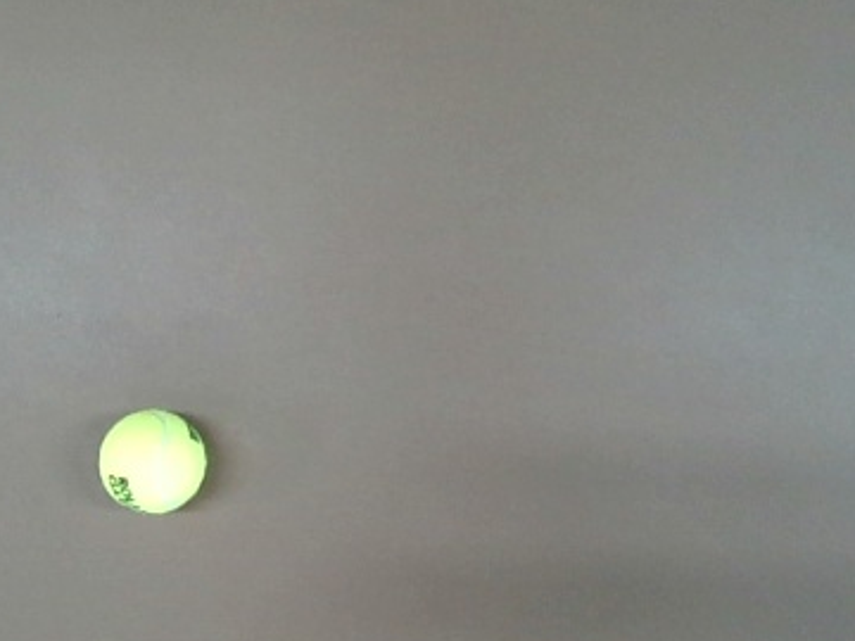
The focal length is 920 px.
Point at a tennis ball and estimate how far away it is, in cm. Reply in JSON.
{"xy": [153, 464], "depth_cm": 57.7}
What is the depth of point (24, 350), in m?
0.63
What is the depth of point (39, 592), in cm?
64.1
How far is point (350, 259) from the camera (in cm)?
62.4
